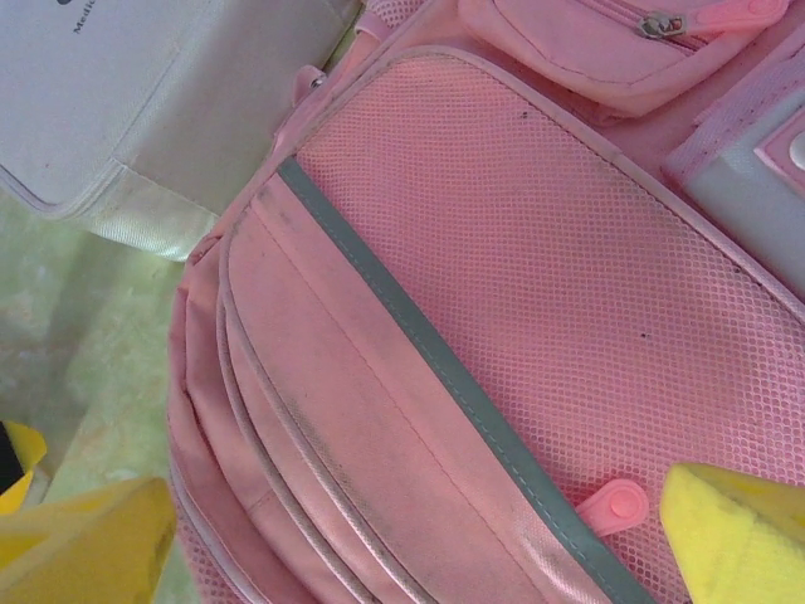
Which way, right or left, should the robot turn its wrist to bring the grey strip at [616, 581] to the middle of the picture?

right

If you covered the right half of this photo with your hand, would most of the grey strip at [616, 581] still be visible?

no

